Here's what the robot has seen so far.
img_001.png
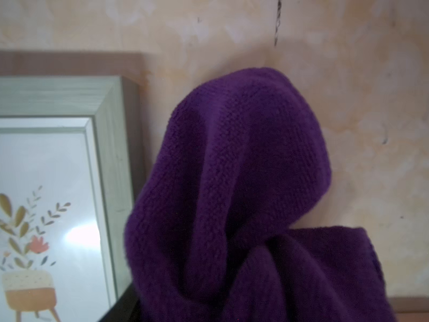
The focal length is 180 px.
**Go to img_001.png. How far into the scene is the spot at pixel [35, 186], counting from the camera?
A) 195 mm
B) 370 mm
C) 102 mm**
C

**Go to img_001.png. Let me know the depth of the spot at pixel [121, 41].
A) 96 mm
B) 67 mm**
A

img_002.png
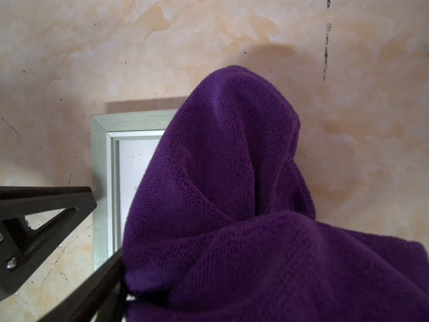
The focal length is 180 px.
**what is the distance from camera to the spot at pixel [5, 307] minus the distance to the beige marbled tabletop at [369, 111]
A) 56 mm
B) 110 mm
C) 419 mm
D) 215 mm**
B

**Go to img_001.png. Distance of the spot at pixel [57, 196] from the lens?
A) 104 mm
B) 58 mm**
A

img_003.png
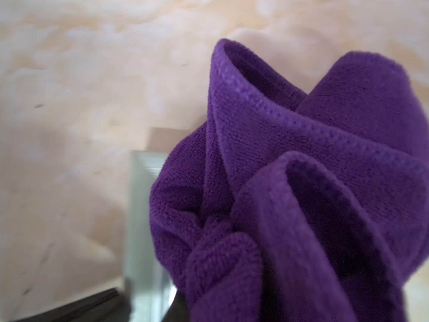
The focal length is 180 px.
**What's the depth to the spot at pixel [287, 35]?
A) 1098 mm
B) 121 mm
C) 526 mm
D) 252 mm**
B

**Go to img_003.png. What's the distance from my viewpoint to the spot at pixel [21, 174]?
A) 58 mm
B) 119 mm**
B

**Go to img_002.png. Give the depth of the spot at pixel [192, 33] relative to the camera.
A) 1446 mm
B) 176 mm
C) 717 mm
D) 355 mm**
B

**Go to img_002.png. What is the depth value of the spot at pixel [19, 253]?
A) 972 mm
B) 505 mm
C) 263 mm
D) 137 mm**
D

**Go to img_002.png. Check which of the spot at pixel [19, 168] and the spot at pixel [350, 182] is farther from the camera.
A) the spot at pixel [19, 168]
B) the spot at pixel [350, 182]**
A

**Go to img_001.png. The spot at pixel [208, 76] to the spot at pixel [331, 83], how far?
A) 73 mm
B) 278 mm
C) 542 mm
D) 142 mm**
A

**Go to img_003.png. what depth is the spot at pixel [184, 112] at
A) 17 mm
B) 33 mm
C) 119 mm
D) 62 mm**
C

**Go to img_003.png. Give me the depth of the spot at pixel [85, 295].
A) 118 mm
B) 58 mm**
A

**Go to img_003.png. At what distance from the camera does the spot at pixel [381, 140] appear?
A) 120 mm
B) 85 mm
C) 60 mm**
B

